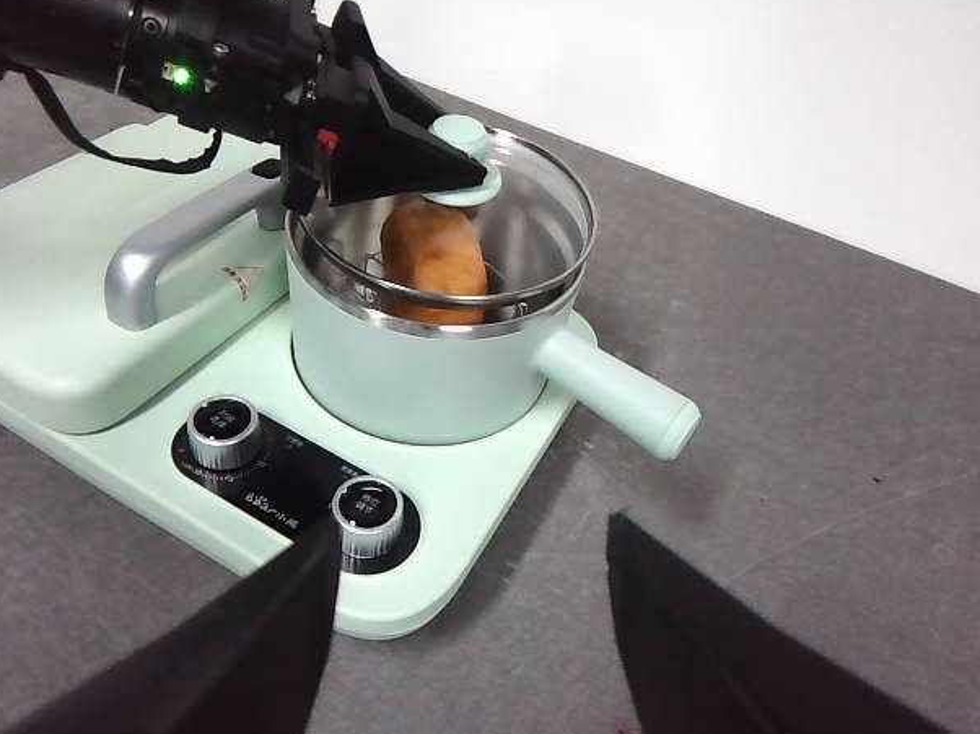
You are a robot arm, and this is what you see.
the silver handle at (135, 269) ahead of fingertips along the approach axis:
24.5 cm
the orange-brown potato at (428, 238) ahead of fingertips along the approach axis:
26.8 cm
the pot at (414, 383) ahead of fingertips along the approach axis:
22.8 cm
the silver handle at (135, 269) offset from gripper (L/R):
Left by 16.3 cm
the pot at (414, 383) sideways correction:
Left by 2.9 cm
required lateral move for the orange-brown potato at (428, 238):
Left
